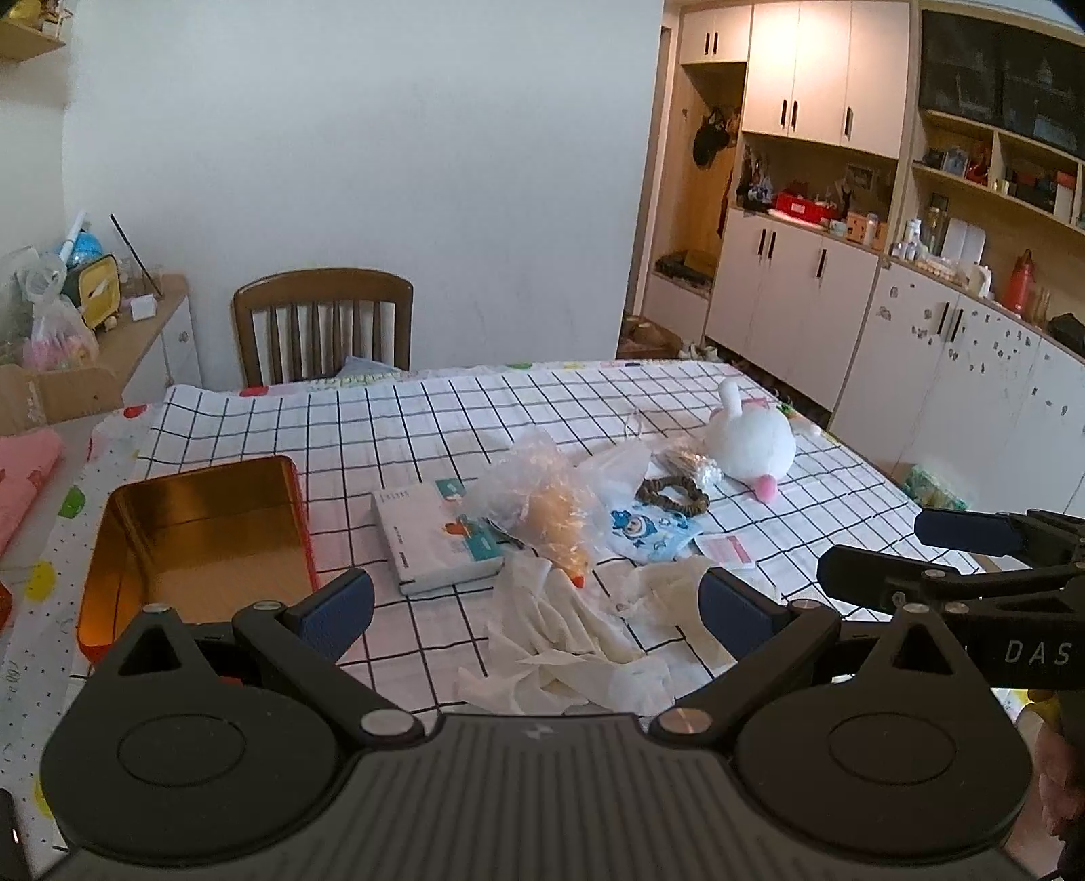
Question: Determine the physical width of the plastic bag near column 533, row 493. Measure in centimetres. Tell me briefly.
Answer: The plastic bag near column 533, row 493: about 12.7 cm.

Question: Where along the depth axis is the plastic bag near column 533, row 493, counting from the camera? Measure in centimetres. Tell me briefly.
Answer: I'd say 42.6 cm.

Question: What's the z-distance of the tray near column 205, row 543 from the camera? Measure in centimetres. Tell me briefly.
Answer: Roughly 38.4 cm.

